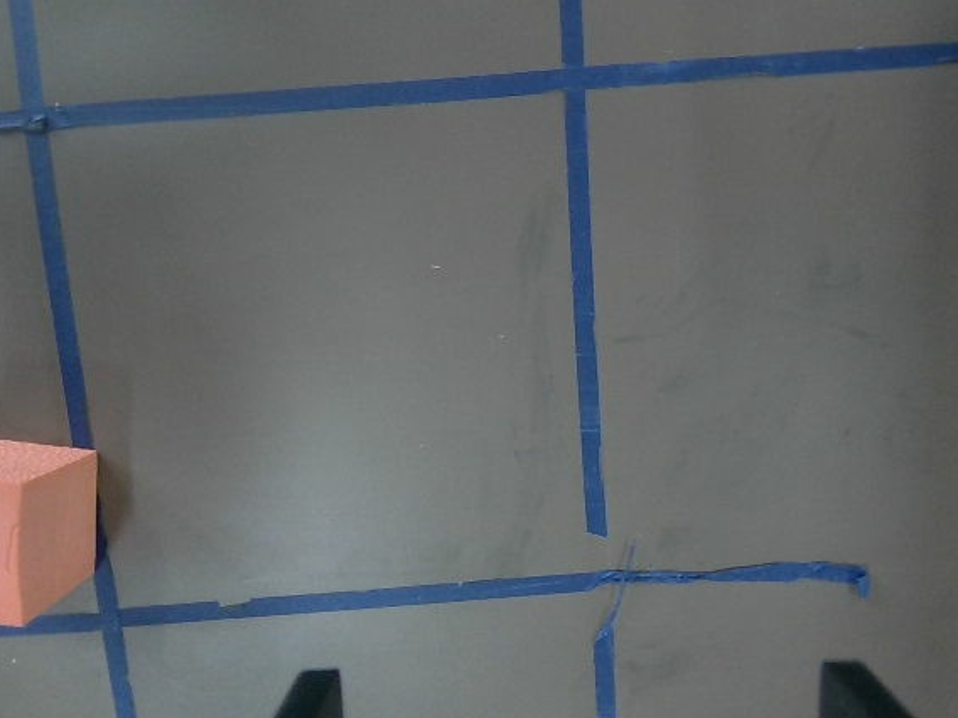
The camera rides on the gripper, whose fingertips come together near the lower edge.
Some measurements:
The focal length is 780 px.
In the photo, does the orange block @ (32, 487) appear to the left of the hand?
yep
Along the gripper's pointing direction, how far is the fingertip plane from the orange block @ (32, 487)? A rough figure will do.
7 in
